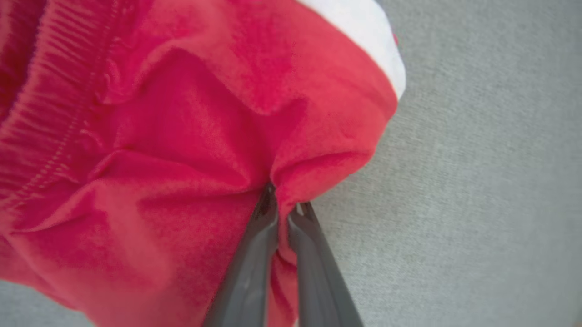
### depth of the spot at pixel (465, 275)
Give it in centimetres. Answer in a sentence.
The spot at pixel (465, 275) is at a depth of 14.4 cm.

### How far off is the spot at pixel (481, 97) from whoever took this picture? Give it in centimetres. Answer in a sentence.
Seen from the camera, the spot at pixel (481, 97) lies at a depth of 13.3 cm.

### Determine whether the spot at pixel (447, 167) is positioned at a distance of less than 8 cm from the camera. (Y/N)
N

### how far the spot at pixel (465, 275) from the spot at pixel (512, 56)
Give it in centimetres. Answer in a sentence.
The direct distance between the spot at pixel (465, 275) and the spot at pixel (512, 56) works out to 14.8 cm.

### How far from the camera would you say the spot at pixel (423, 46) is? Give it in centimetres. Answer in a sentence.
The distance from the camera to the spot at pixel (423, 46) is 12.4 cm.

